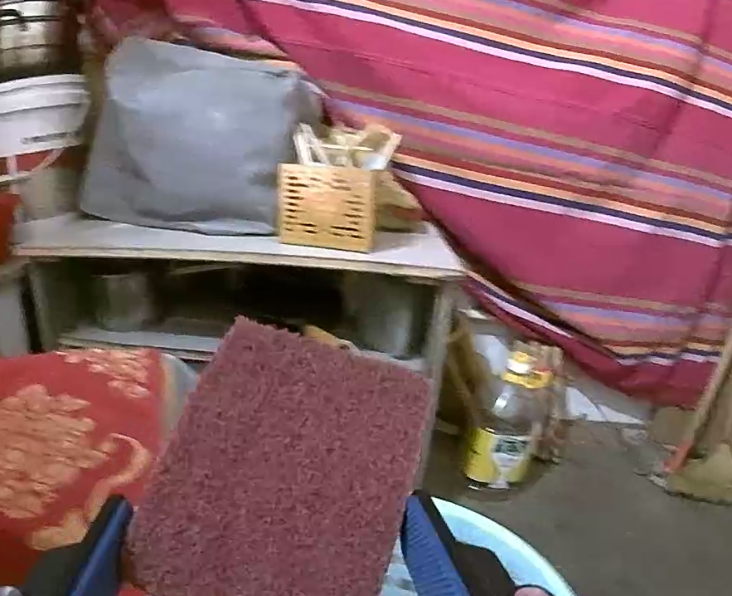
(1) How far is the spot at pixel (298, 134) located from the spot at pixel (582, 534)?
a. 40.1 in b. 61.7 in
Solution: a. 40.1 in
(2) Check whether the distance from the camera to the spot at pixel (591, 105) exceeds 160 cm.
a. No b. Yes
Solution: a. No
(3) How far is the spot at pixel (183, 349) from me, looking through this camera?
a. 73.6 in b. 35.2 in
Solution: b. 35.2 in
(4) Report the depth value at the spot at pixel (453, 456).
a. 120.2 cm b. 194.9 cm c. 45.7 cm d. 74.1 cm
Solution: a. 120.2 cm
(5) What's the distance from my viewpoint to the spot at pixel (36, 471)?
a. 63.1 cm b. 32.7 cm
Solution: b. 32.7 cm
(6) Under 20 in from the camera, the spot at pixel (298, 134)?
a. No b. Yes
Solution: a. No
